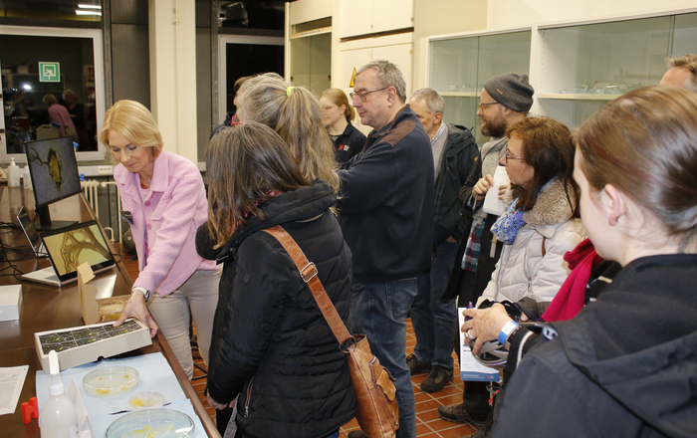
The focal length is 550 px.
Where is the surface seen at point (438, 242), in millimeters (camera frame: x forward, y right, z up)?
(3191, 525, -136)

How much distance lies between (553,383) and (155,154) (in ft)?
6.05

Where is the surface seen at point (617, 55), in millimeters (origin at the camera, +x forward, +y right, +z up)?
(3412, 1678, 1021)

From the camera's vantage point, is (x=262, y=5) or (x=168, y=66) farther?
(x=262, y=5)

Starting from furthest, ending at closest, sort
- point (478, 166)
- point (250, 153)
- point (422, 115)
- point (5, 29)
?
point (5, 29), point (422, 115), point (478, 166), point (250, 153)

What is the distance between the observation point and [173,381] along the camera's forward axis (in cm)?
150

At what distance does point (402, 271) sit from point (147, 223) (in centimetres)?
103

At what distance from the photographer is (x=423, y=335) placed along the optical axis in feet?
10.8

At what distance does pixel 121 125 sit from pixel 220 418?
1.14 metres

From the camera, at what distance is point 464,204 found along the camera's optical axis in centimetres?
282

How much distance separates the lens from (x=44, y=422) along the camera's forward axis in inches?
44.0

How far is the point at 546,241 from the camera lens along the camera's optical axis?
1750 millimetres

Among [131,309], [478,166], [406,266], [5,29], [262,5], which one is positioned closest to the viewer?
[131,309]

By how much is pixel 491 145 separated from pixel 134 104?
177 cm

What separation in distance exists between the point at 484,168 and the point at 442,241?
545 mm

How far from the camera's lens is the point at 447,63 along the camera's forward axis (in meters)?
4.55

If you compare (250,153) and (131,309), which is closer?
(250,153)

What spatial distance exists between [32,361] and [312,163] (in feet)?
3.44

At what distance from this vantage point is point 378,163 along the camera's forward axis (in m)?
2.11

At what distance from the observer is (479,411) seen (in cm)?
277

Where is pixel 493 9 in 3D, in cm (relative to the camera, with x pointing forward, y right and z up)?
(479, 127, 183)

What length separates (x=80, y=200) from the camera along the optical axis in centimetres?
437

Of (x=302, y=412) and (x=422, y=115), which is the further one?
(x=422, y=115)
